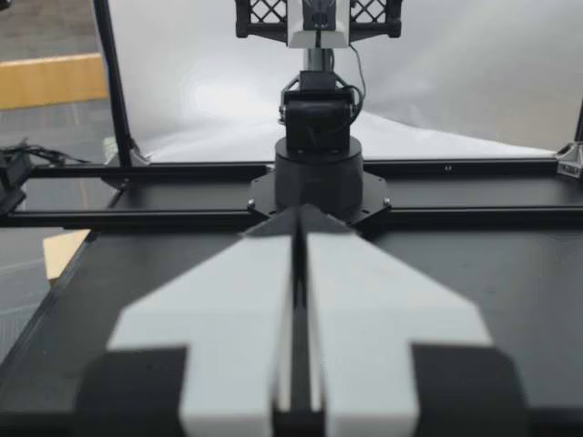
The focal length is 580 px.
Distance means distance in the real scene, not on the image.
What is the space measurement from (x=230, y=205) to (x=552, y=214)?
44.3 cm

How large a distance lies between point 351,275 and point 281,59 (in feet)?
3.388

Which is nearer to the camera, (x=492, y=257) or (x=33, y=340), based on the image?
(x=33, y=340)

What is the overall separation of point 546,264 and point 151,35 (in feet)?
2.420

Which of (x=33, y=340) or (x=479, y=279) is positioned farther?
(x=479, y=279)

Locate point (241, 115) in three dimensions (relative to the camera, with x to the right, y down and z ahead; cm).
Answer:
(-9.0, -21.3, 110.5)

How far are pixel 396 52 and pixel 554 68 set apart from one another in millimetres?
285

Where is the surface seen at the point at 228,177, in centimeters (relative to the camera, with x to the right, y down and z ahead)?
(-9.9, -8.0, 94.6)

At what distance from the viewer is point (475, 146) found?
1060 mm

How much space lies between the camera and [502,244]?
0.725 metres

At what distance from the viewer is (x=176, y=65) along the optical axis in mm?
1043

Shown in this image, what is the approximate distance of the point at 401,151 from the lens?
1.036m

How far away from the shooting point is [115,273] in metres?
0.691

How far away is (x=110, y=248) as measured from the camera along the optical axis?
744mm

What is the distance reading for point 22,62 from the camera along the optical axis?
2.934 metres

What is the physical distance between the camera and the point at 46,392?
51.7 cm

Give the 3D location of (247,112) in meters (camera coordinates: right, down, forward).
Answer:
(-0.079, -0.218, 1.103)

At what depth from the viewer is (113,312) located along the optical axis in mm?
622

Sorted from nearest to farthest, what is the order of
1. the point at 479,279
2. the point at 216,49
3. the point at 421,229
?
the point at 479,279 < the point at 421,229 < the point at 216,49

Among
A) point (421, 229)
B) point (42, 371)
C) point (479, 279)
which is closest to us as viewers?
point (42, 371)

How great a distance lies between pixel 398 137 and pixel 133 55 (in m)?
0.506

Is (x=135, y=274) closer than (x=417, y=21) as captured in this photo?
Yes

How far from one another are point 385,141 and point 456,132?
0.158 meters
